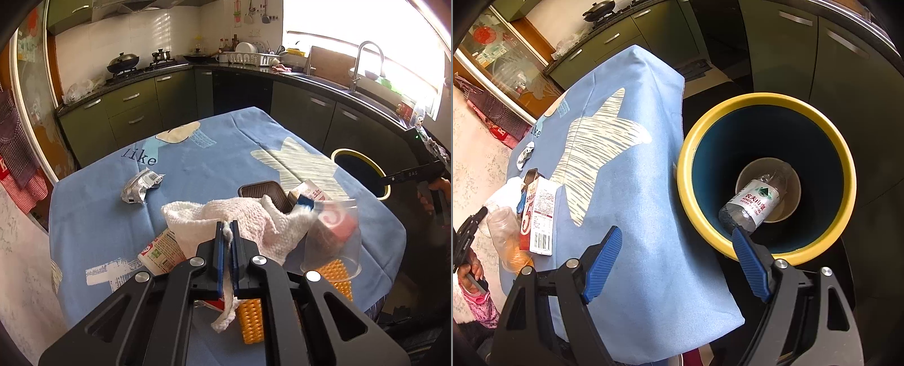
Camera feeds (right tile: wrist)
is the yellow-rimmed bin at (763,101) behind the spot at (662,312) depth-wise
yep

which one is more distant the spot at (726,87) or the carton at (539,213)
Of the spot at (726,87) and the carton at (539,213), the one with the larger depth is the spot at (726,87).

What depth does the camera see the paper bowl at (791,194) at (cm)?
The paper bowl at (791,194) lies at roughly 26.8cm from the camera.

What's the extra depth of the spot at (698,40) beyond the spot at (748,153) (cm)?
The additional distance from the camera to the spot at (698,40), beyond the spot at (748,153), is 78.7cm.

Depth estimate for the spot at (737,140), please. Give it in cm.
The z-distance from the camera to the spot at (737,140) is 27.4cm.

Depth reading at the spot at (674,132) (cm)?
The distance between the lens and the spot at (674,132) is 30.2cm.

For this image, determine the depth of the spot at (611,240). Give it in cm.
The spot at (611,240) is at a depth of 10.0cm.

